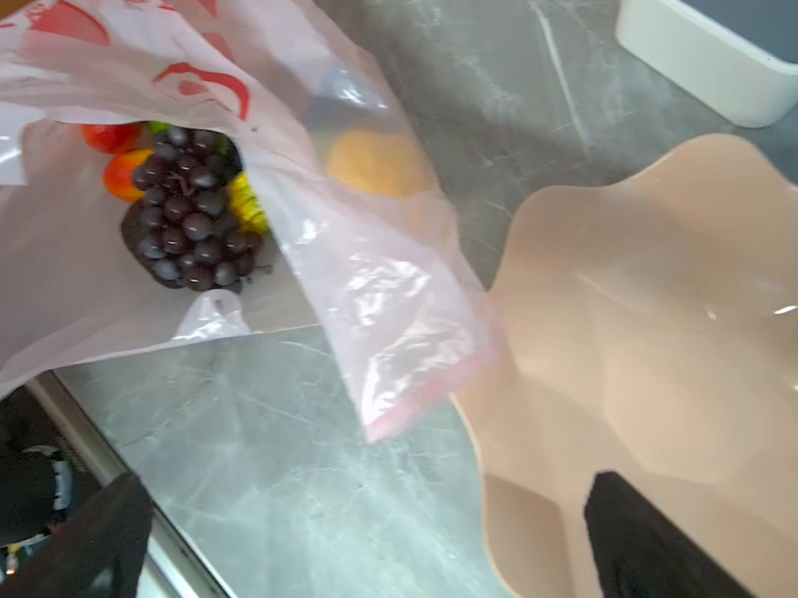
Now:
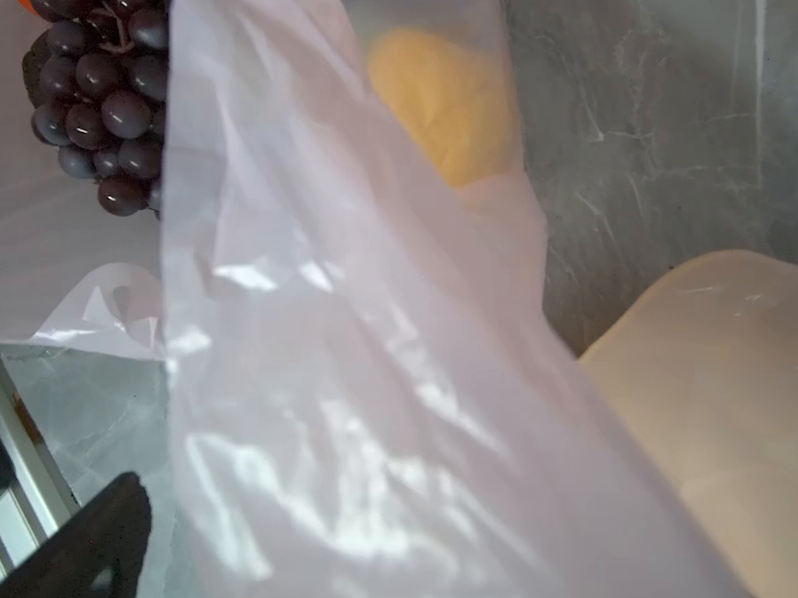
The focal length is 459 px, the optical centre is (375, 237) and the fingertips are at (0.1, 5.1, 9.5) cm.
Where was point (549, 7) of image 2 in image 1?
[437, 101]
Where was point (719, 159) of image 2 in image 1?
[562, 153]
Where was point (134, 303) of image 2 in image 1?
[225, 305]
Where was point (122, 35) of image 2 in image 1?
[184, 187]
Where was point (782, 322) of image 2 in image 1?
[591, 217]
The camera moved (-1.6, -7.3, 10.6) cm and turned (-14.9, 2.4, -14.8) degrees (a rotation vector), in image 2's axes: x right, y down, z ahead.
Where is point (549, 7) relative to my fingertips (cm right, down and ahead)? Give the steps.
Same point in image 1: (437, 101)
Lens distortion: small, but non-square pixels can throw off triangulation
Depth ≈ 23.6 cm
Right of the camera ≈ 9.0 cm
Down from the camera ≈ -11.0 cm
From the fingertips = (right, down, depth) − fingertips = (9.0, -11.0, 23.6) − (0.1, 5.1, 9.5) = (8.9, -16.1, 14.1) cm
Between the fingers? no
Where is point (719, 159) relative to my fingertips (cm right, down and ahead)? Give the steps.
Same point in image 1: (562, 153)
Lens distortion: small
With the camera's turn undone = (562, 153) rotated by (14.9, -2.4, 14.8) degrees = (584, 78)
Shift in x = 584 − 719 = -135 px
Pixels from centre = 584 − 375 = 209 px
Depth = (focal length × move right − pixels from centre × move ahead) ÷ shift = (459 × (-1.6) − 209 × 10.6) ÷ (-135) = (-734.4 − 2215.4) ÷ (-135) = -2949.8 ÷ (-135) = 21.9 cm
Right of the camera ≈ 16.5 cm
Down from the camera ≈ -3.5 cm
From the fingertips = (right, down, depth) − fingertips = (16.5, -3.5, 21.9) − (0.1, 5.1, 9.5) = (16.4, -8.6, 12.4) cm
Between the fingers? no
